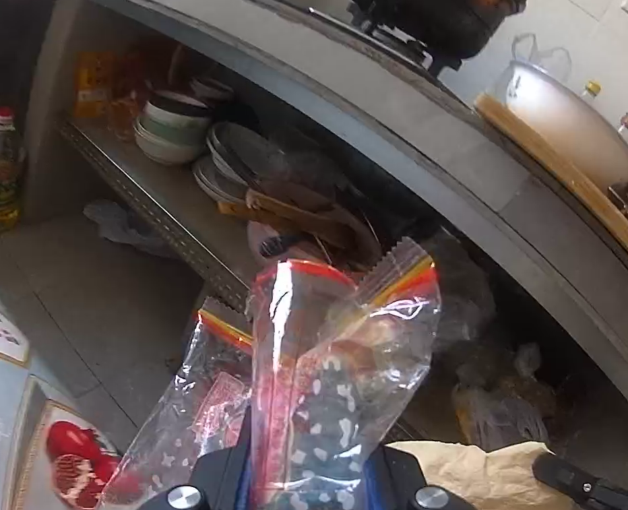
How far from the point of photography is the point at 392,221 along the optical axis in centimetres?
86.9

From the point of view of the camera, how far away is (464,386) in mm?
702

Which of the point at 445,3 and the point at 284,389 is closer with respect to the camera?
the point at 284,389

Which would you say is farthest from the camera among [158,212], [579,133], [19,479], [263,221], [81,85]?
[81,85]

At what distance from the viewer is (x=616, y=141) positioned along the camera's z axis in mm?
334

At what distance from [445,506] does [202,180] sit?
817 millimetres

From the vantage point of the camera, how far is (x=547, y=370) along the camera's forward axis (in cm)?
74.4

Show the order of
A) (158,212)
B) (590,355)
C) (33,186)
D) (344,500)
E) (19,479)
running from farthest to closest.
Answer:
(33,186) > (158,212) > (590,355) > (19,479) > (344,500)

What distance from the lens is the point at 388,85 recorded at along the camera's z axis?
0.412 meters

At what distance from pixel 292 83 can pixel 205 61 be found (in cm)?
78.1

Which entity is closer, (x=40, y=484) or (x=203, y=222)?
(x=40, y=484)

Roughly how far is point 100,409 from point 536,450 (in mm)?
789

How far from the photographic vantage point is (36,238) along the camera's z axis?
38.08 inches

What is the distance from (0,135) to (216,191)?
1.984ft

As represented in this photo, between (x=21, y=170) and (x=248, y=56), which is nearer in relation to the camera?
(x=248, y=56)

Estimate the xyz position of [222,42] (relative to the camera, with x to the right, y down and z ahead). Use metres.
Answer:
(-0.124, -0.306, 0.523)

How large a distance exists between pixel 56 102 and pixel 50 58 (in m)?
0.116

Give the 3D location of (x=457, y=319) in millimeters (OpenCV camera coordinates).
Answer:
(206, 87, 566)

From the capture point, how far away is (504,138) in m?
0.368

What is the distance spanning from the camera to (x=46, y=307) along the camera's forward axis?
82.9 cm

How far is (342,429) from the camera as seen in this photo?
8.9 centimetres

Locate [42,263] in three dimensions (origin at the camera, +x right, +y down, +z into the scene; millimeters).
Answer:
(-705, -5, 919)

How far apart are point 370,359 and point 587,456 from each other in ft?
2.226
